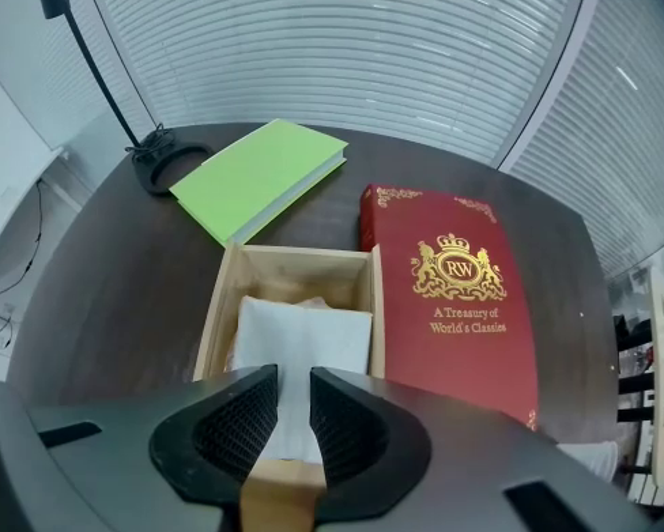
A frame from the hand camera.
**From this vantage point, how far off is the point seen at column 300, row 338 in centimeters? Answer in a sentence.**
I'd say 11.8 centimeters.

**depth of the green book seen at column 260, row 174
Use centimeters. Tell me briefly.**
Looks like 24.3 centimeters.

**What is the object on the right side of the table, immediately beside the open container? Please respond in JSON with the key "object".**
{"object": "red book"}

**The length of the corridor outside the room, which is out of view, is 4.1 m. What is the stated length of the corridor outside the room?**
4.1 m

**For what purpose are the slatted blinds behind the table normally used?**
They are normally used to control the light entering through a window and to provide privacy.

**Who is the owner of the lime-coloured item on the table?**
The photograph does not indicate who owns it, so this cannot be determined.

